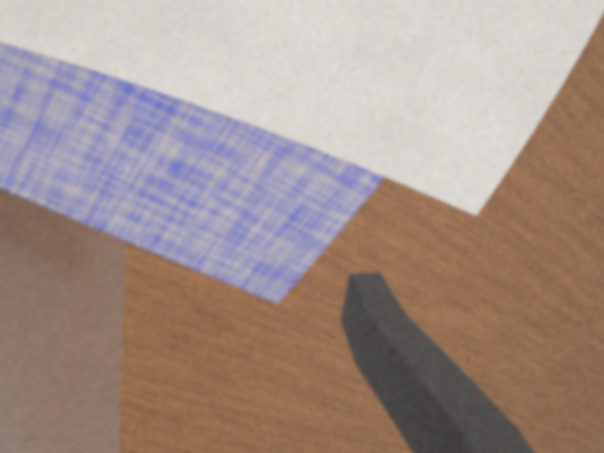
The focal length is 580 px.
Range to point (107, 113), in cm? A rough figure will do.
29

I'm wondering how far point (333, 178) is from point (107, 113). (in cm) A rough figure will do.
14

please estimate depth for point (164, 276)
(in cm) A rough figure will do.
132

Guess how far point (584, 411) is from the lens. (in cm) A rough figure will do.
224

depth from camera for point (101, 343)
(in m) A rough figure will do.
0.65

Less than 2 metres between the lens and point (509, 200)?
Yes.

